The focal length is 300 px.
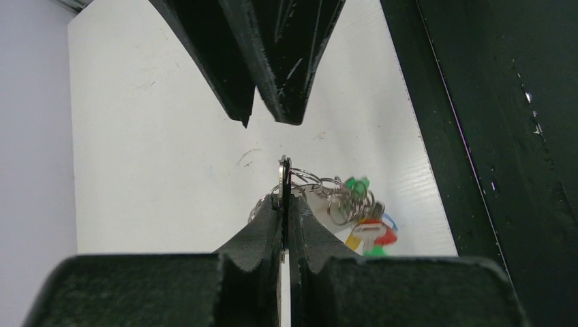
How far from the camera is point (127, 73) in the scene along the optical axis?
58.1cm

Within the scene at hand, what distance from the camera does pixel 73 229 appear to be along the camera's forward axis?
2.031ft

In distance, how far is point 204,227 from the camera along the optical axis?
17.76 inches

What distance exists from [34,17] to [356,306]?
2.920 ft

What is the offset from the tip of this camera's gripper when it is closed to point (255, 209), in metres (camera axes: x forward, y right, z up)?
(0.260, -0.050, -0.041)

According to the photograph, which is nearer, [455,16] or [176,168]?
[455,16]

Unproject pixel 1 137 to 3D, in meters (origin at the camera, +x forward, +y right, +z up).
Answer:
(0.541, -0.540, 0.055)

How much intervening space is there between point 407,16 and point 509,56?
0.116 metres

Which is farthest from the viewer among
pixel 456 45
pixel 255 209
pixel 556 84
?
pixel 255 209

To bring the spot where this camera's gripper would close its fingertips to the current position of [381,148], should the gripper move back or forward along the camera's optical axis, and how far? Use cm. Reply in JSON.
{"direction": "forward", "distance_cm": 19.1}

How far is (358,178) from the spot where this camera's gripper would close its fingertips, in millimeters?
215

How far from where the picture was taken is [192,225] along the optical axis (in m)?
0.462

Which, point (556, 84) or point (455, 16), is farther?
point (455, 16)

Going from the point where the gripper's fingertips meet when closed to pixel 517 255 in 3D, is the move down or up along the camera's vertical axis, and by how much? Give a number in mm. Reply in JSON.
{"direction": "down", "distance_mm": 64}

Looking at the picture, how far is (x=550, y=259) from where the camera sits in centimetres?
26.1

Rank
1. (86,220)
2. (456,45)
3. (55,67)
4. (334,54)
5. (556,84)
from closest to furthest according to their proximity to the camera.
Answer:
(556,84)
(456,45)
(334,54)
(86,220)
(55,67)

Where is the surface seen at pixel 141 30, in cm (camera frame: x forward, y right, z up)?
(57.2, -29.6, 26.5)

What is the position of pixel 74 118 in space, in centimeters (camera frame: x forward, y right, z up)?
(65.8, -49.1, 10.8)

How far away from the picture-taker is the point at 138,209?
528 mm

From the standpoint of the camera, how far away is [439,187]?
314 millimetres

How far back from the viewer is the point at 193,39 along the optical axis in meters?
0.144

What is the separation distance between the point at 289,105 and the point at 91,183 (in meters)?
0.630

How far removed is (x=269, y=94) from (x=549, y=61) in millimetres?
299

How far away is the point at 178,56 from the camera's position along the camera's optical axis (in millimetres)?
515

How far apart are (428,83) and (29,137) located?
0.721 m

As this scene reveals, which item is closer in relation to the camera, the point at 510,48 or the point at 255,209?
the point at 510,48

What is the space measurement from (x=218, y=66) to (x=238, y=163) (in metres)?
0.286
